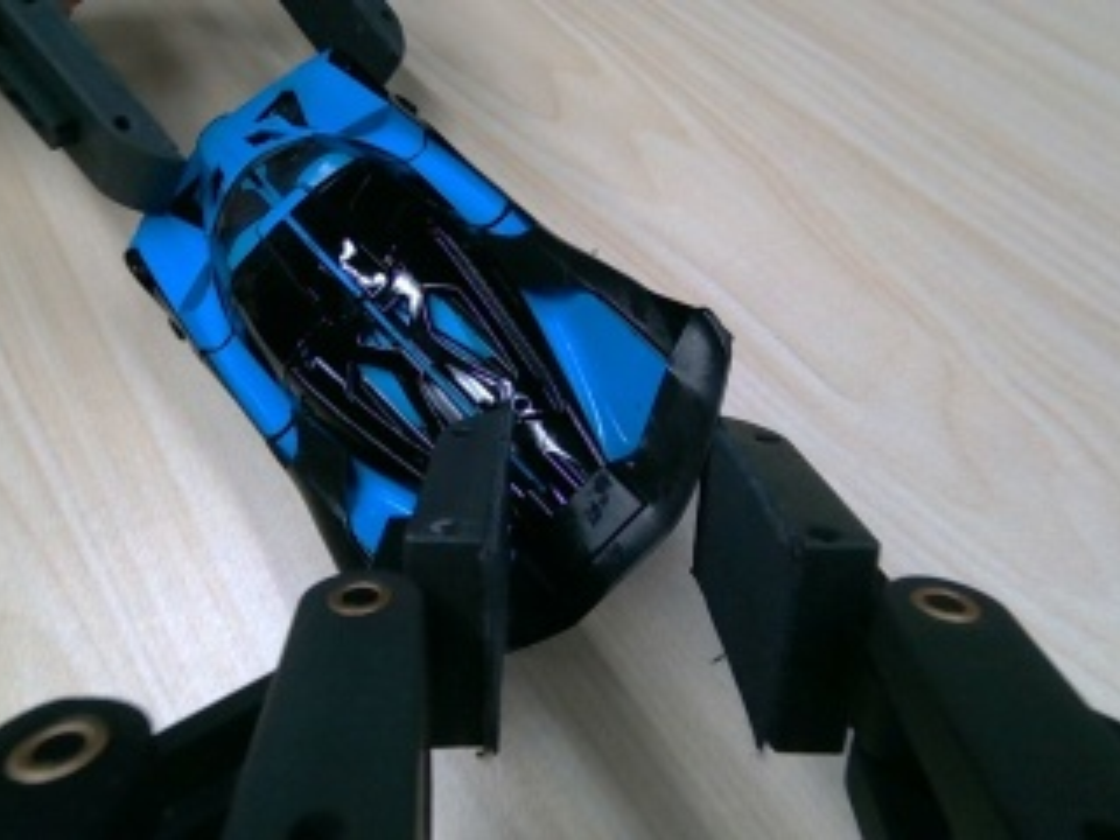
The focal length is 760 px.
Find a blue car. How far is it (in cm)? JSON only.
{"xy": [386, 306], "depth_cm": 11.8}
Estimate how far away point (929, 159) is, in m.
0.194
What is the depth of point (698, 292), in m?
0.175
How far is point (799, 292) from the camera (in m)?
0.173
